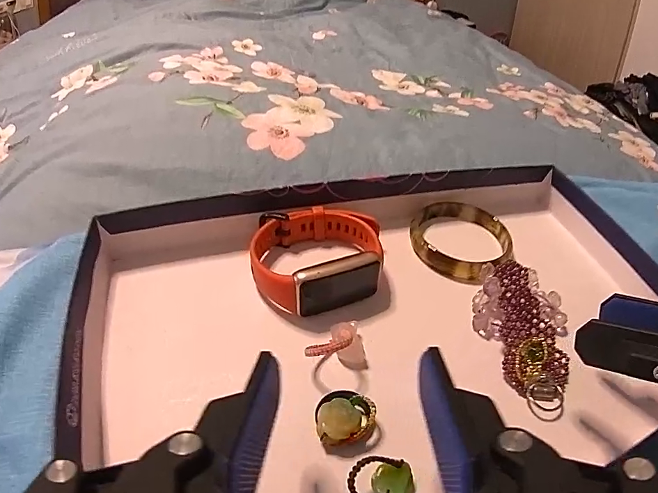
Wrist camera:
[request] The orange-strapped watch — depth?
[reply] 19.3 centimeters.
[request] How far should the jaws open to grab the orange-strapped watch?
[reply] 6.1 centimeters.
